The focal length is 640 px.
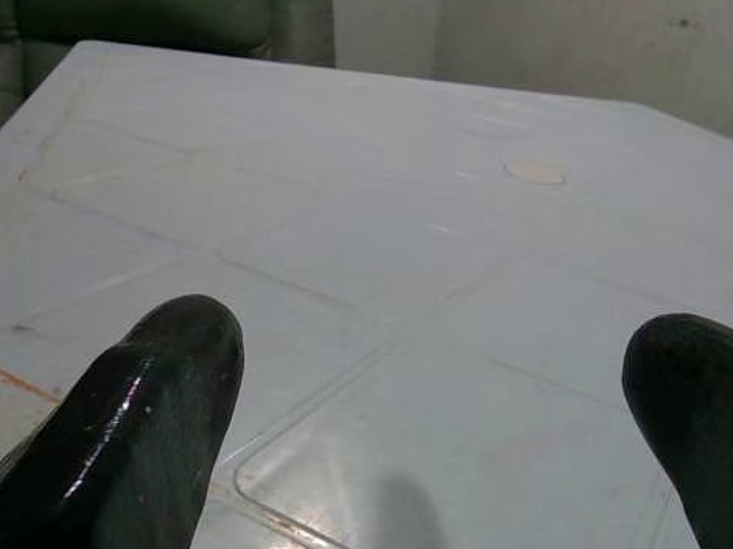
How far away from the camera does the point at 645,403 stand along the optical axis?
0.311 feet

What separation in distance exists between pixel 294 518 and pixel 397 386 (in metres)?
0.072

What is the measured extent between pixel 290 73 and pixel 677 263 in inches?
19.49

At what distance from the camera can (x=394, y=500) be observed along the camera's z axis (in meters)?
0.187

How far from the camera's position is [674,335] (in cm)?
8.9

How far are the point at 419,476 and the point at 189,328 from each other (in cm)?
13.0

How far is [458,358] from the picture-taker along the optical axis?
0.842ft

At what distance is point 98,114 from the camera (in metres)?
0.492

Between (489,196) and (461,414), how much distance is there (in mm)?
245

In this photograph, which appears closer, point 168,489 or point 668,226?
point 168,489

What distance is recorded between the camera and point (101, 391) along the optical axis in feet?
0.228

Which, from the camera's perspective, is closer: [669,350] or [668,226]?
[669,350]

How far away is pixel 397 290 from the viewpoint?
0.301 m

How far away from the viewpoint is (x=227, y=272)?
29.5 cm

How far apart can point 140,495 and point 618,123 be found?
0.818 meters

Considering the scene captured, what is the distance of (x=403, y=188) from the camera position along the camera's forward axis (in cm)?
43.0

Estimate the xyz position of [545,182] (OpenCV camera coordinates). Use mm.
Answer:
(142, -72, 489)

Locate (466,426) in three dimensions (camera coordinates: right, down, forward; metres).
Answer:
(0.036, 0.054, 0.220)

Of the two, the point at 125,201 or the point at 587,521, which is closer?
the point at 587,521

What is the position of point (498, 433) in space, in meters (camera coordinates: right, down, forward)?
(0.047, 0.056, 0.219)

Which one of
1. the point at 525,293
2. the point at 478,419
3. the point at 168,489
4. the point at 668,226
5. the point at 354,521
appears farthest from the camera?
the point at 668,226

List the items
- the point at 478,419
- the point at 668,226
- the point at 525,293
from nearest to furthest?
the point at 478,419
the point at 525,293
the point at 668,226
